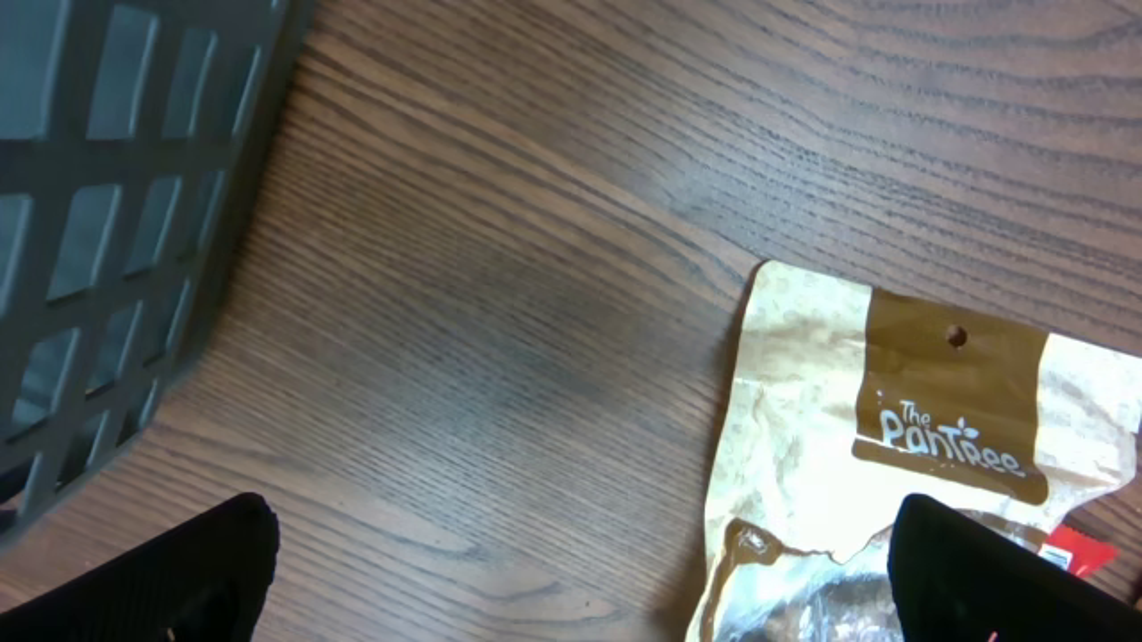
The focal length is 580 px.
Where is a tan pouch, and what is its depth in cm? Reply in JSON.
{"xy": [905, 395], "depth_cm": 20.6}
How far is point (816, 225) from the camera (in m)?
0.210
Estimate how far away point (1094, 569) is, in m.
0.236
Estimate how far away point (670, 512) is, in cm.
24.4
